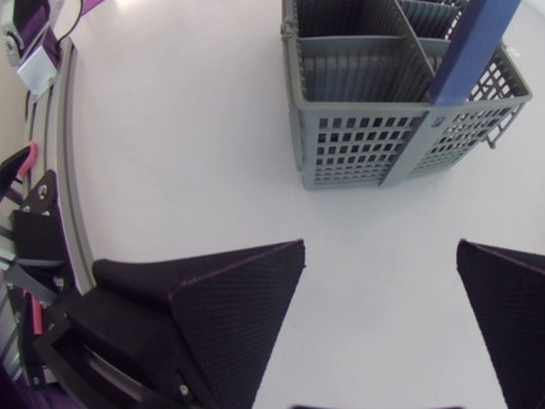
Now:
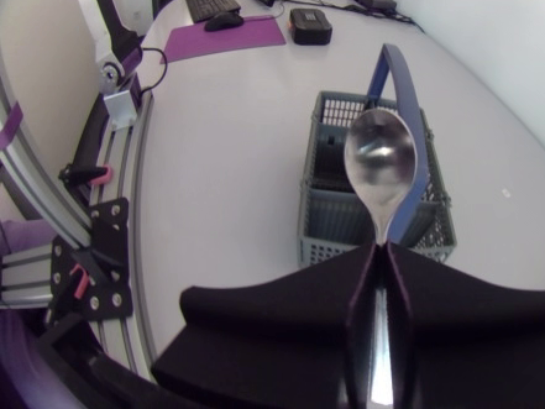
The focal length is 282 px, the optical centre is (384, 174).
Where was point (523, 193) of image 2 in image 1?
[533, 54]
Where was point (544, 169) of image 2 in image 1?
[544, 33]
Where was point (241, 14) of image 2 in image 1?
out of view
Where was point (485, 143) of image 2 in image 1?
hidden
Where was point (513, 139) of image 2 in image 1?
hidden
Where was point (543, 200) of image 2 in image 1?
out of view
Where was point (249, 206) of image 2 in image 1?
[208, 116]
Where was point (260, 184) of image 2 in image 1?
[217, 84]
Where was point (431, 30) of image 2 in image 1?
out of view
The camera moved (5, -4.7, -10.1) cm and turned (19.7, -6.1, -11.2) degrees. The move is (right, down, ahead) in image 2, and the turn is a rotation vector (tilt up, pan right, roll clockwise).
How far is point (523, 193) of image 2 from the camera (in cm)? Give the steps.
In image 1: (533, 54)
Lens distortion: too large to triangulate
Depth by eye: about 52.9 cm
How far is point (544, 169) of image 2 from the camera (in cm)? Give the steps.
In image 1: (544, 33)
Lens distortion: too large to triangulate
Depth by eye: about 60.7 cm
